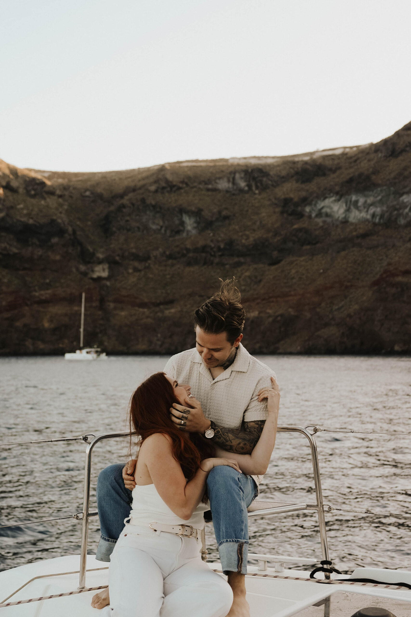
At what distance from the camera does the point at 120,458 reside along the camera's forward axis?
13203 millimetres

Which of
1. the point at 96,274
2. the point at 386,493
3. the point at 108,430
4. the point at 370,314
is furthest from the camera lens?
the point at 96,274

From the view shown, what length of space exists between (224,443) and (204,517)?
1.13 ft

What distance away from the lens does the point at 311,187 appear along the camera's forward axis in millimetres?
78812

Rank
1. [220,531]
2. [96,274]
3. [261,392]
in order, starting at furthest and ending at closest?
[96,274] → [261,392] → [220,531]

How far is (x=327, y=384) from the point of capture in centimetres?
3206

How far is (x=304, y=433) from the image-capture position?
117 inches

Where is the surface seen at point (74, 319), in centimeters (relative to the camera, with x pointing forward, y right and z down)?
(6888, -1627, 136)

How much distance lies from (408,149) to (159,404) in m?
77.9

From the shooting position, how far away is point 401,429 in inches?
661

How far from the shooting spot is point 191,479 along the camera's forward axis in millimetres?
2361

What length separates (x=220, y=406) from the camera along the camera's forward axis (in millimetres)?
2807

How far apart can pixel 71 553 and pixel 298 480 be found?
5.19m

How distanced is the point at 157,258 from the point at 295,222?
1996 centimetres

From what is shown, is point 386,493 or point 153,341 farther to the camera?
point 153,341

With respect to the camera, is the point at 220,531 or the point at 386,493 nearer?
the point at 220,531

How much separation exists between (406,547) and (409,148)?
241ft

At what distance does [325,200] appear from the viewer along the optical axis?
76.2m

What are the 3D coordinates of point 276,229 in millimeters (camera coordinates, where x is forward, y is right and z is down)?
(76812, 9792, -10912)

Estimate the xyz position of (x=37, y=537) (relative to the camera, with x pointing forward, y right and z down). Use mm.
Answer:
(7707, -2341, 3184)

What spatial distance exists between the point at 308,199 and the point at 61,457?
6948 cm

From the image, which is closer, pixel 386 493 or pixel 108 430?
pixel 386 493

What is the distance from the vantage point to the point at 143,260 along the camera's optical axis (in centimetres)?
7831
